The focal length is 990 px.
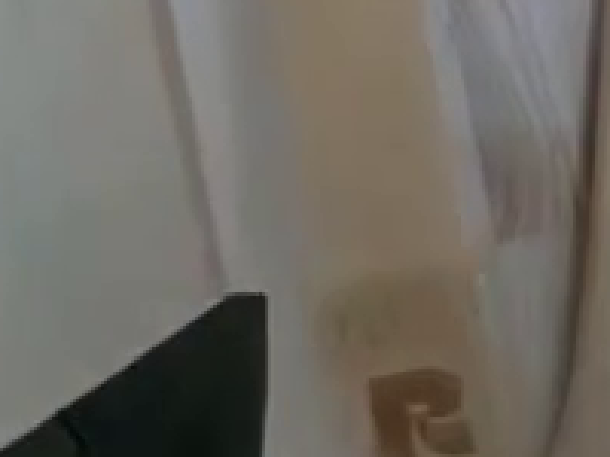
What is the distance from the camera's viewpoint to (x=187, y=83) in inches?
6.26

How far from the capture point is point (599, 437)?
0.526ft

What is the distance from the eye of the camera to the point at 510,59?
0.519ft

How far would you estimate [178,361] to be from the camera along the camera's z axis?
8.8 cm

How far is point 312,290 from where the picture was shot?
16.0 cm

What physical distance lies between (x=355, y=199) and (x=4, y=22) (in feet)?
0.205

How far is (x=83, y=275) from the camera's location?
160 mm

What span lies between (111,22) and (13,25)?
1.5 cm

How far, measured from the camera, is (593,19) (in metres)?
0.158

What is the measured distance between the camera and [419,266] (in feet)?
0.524

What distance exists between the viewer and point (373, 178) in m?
0.159

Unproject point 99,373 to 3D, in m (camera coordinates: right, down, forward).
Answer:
(-0.032, 0.023, 0.161)

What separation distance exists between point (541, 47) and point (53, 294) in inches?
3.45

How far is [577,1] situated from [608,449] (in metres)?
0.073

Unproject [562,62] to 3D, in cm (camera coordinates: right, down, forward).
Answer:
(4.2, -2.7, 15.8)

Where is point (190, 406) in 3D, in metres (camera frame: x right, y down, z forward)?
(-0.009, 0.014, 0.078)
